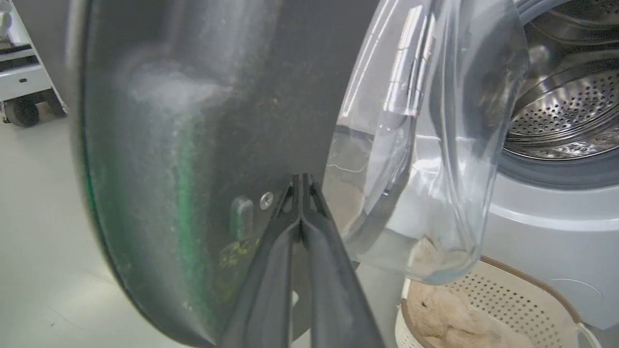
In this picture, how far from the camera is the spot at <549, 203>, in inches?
16.7 inches.
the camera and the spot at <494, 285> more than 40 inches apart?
Nope.
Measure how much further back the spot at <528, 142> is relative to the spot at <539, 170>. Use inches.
10.0 inches.
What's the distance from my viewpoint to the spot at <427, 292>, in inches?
18.5 inches.
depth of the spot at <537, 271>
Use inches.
19.0 inches.
